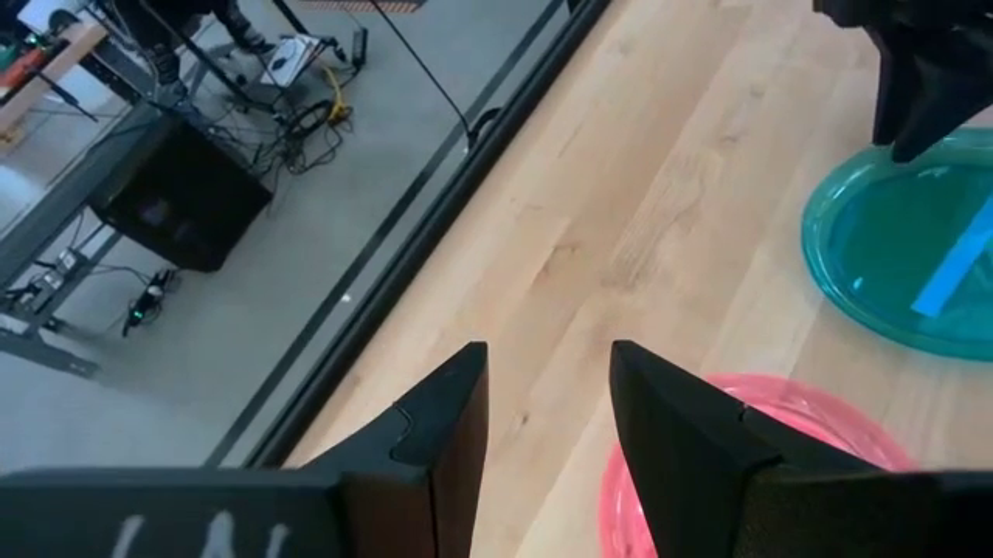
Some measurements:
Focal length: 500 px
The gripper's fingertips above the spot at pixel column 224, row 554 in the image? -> Yes.
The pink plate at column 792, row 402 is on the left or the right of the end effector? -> right
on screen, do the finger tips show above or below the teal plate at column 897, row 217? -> The finger tips appear below the teal plate at column 897, row 217 in the image.
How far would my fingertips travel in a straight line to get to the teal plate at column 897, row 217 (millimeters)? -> Distance is 315 millimeters.
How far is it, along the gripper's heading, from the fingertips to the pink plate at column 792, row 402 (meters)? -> Close to 0.145 meters.
